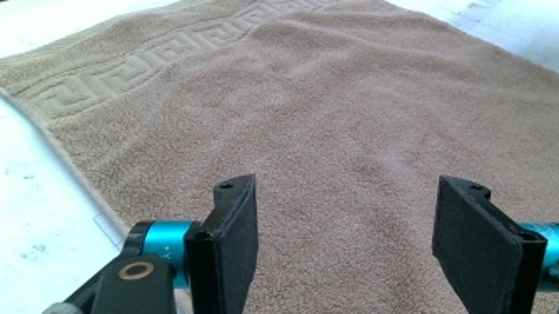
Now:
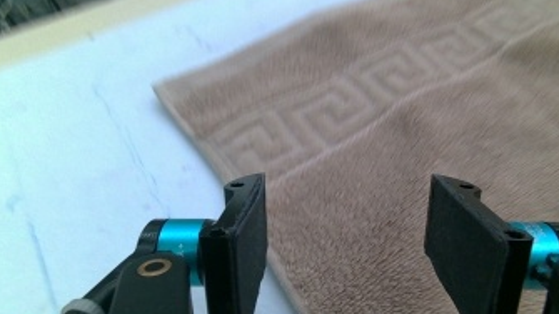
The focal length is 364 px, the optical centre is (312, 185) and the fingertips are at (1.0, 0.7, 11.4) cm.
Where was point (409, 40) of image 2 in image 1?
[185, 30]
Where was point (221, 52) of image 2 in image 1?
[38, 45]
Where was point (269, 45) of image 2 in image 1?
[79, 39]
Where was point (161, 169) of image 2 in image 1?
out of view
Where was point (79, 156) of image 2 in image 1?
out of view
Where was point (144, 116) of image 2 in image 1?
out of view
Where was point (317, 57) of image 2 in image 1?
[116, 43]
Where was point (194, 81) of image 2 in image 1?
[12, 63]
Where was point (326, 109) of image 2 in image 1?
[117, 73]
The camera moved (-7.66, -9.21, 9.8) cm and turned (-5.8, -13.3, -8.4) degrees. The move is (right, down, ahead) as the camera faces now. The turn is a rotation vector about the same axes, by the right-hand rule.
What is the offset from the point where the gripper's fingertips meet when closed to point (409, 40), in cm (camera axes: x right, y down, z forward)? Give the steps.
Match in image 1: (185, 30)
Lens distortion: small
Without the rotation = (185, 30) rotated by (5.8, 13.3, 8.4) degrees = (296, -18)
Shift in x = 296 - 409 = -113 px
Pixels from centre = 296 - 312 = -16 px
Depth = (focal length * move right - pixels from centre * move ahead) / shift = (364 * (-7.66) - (-16) * 9.8) / (-113) = (-2788.24 - (-156.8)) / (-113) = -2631.44 / (-113) = 23.3 cm
Right of the camera = (x - centre x) * depth / focal length = (409 - 312) * 23.3 / 364 = 6.2 cm
Down from the camera = (y - centre y) * depth / focal length = (40 - 185) * 23.3 / 364 = -9.3 cm
Offset = (right, down, depth) - fingertips = (6.2, -9.3, 23.3) - (1.0, 0.7, 11.4) = (5.2, -10.0, 11.9) cm
Would closing now pinch that exact spot? no
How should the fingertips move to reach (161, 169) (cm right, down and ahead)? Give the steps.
Match in image 1: out of view, so can't triangulate
Estimated depth ~ 17.9 cm
Right of the camera = (x - centre x) * depth / focal length = (161 - 312) * 17.9 / 364 = -7.4 cm
Down from the camera = (y - centre y) * depth / focal length = (169 - 185) * 17.9 / 364 = -0.8 cm
Offset = (right, down, depth) - fingertips = (-7.4, -0.8, 17.9) - (1.0, 0.7, 11.4) = (-8.4, -1.5, 6.5) cm
Would closing now pinch that exact spot? no
